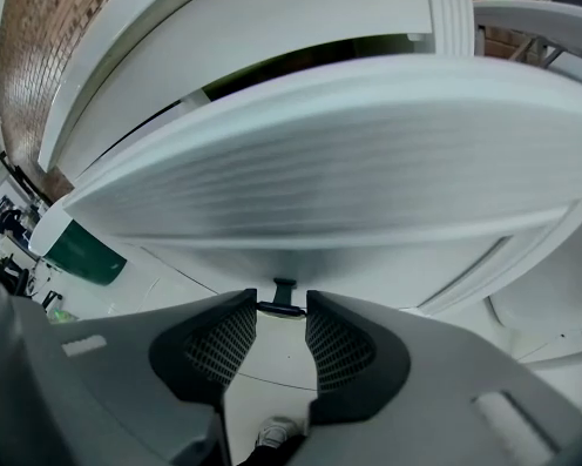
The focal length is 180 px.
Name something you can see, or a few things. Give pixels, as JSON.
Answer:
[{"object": "small black handle", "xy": [284, 303]}]

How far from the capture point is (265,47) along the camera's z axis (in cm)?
12.1

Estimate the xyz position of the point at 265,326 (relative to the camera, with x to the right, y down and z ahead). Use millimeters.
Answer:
(-85, 327, 588)

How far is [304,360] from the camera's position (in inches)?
19.76

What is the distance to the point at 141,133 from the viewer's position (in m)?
0.210

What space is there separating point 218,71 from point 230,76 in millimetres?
19

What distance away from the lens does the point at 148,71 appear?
0.131m

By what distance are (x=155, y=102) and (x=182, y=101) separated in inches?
1.89

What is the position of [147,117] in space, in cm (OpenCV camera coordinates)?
(-22.3, -16.9, 18.9)

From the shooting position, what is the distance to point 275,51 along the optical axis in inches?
4.84

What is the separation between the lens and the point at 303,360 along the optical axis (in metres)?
0.502

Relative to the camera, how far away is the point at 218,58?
0.424 feet

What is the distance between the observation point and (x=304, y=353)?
51.4 centimetres
